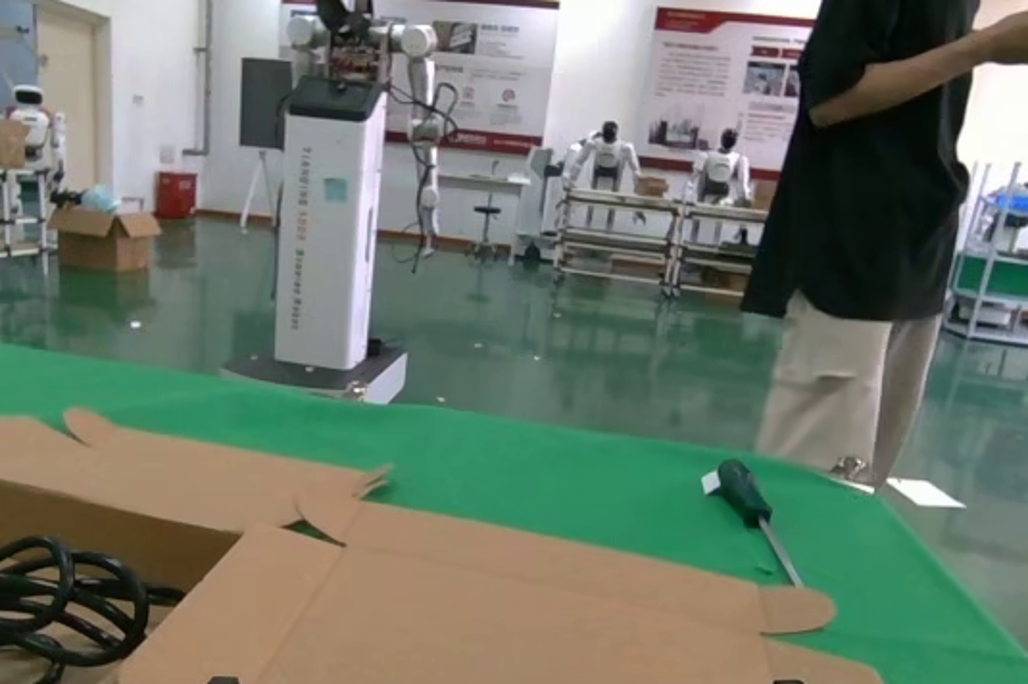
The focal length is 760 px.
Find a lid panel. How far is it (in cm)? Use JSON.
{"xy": [502, 650], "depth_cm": 36.9}
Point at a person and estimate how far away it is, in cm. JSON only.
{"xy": [905, 189], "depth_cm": 129.2}
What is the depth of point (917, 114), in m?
1.264
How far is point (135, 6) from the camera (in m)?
6.006
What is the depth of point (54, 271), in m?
4.645
